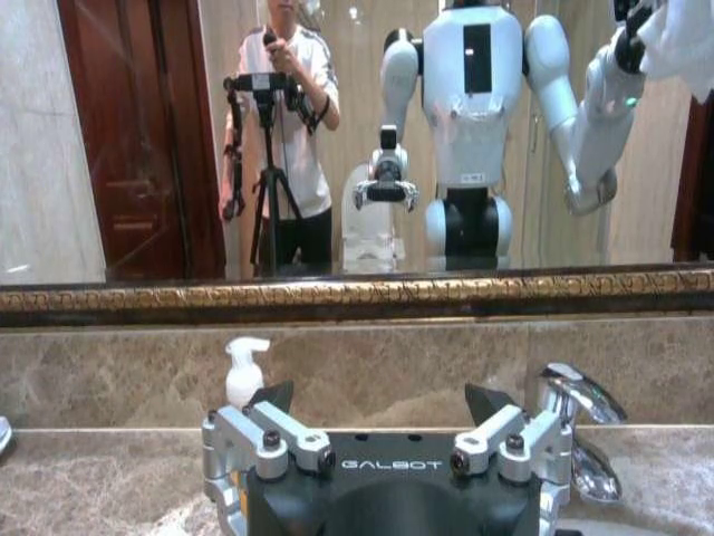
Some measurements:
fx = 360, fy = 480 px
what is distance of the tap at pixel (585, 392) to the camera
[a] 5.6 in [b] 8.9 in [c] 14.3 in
c
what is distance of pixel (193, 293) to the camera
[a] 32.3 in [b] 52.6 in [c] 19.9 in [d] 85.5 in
c
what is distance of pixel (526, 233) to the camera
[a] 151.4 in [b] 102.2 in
b
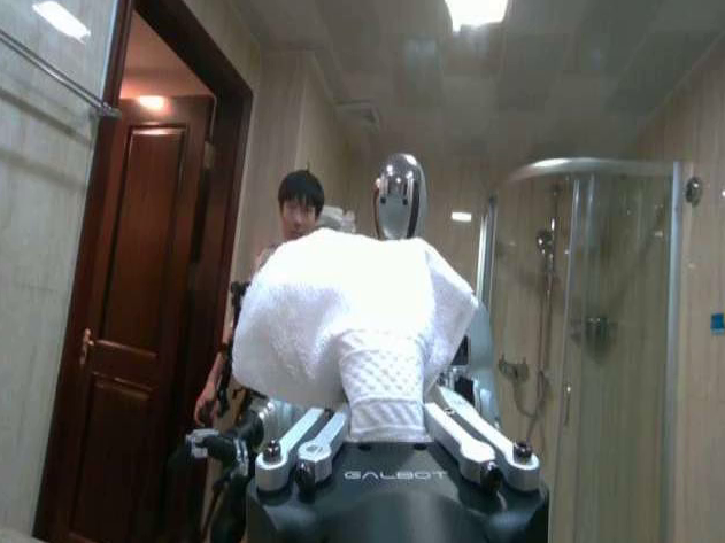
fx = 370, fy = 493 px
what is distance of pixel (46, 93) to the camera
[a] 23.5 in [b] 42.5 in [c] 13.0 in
b
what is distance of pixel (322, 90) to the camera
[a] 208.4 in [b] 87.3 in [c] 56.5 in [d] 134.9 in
b
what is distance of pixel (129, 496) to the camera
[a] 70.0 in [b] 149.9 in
a
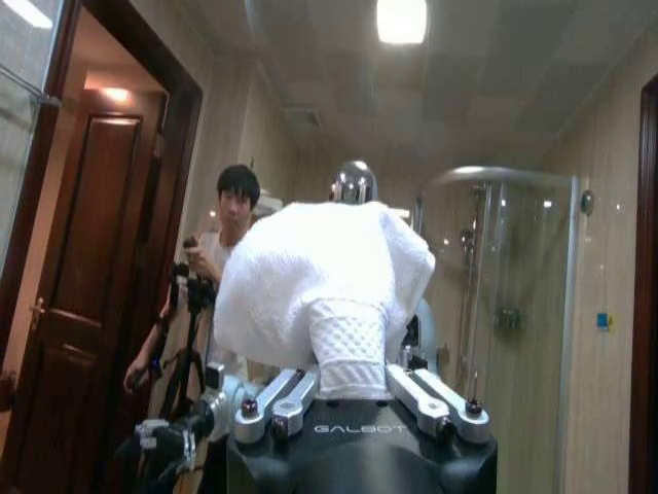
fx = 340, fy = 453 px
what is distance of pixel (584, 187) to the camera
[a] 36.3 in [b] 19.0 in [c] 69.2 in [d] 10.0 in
c
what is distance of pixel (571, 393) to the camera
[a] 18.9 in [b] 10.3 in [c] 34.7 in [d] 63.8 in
d
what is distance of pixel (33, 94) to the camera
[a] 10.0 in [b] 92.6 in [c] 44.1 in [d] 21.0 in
c
